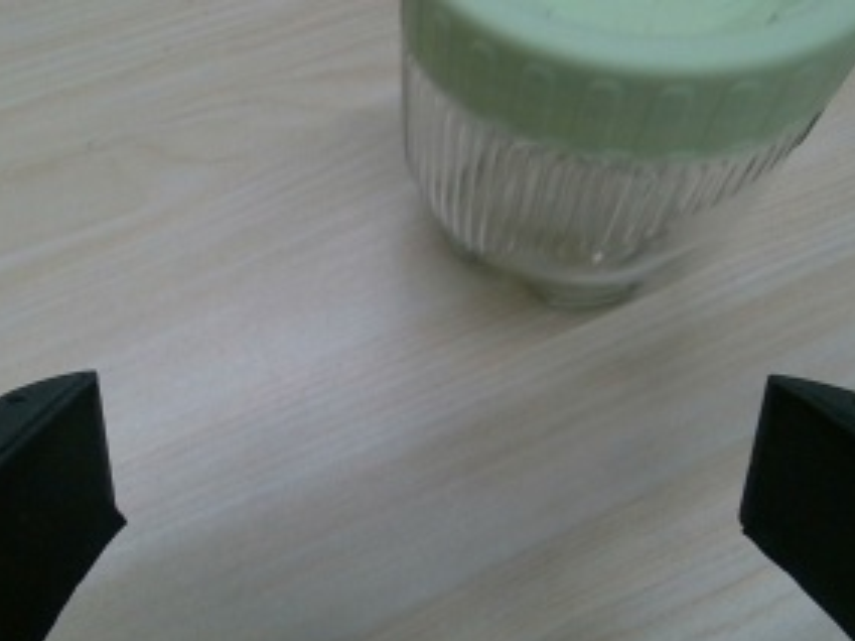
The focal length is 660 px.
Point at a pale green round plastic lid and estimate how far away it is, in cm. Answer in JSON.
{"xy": [635, 77], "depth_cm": 9.3}
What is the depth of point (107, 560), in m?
0.134
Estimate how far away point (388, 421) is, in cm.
14.6
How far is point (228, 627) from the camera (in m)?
0.127
